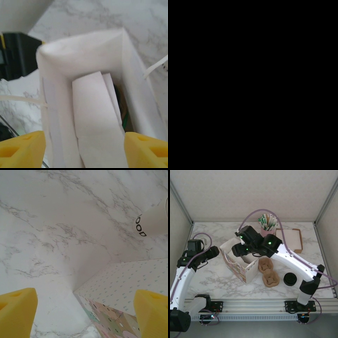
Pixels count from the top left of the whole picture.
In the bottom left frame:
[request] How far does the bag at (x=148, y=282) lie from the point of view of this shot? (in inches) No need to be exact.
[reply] The camera is 6 in from the bag at (x=148, y=282).
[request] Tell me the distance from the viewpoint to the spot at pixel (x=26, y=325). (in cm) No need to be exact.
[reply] About 8 cm from the camera.
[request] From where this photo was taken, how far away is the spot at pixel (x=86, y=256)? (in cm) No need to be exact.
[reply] Close to 31 cm.
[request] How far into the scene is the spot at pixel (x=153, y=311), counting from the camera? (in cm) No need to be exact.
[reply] The depth is 7 cm.
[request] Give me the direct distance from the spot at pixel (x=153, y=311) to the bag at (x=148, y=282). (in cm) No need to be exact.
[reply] Estimated: 10 cm.
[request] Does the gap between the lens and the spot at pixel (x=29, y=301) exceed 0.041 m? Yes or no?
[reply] Yes.
